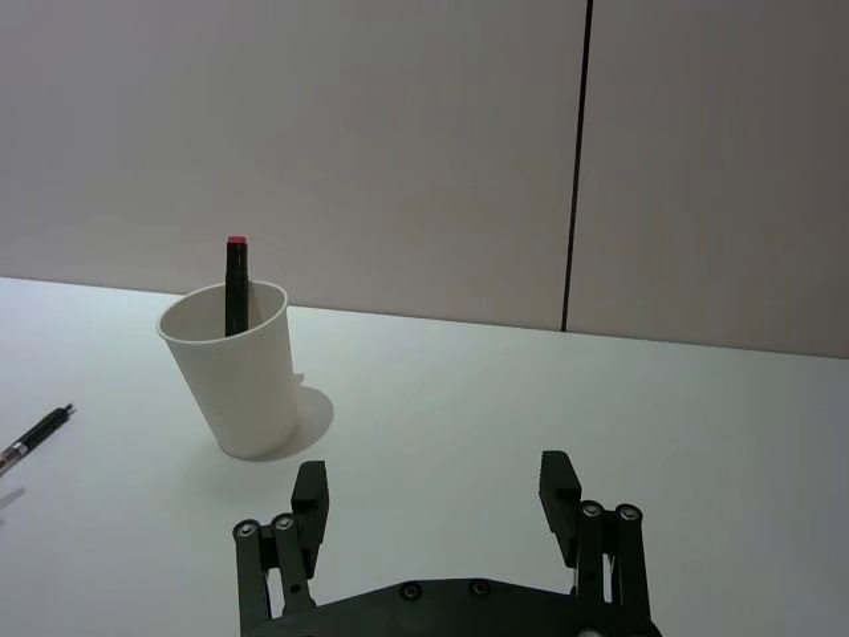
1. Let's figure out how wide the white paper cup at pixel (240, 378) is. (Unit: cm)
approx. 7.2 centimeters
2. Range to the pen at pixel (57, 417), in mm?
approx. 441 millimeters
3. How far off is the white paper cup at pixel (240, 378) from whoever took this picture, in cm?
approx. 35.1 centimeters
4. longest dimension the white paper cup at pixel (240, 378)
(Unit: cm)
approx. 13.1 centimeters
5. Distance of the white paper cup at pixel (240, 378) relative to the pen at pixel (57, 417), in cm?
approx. 21.3 centimeters
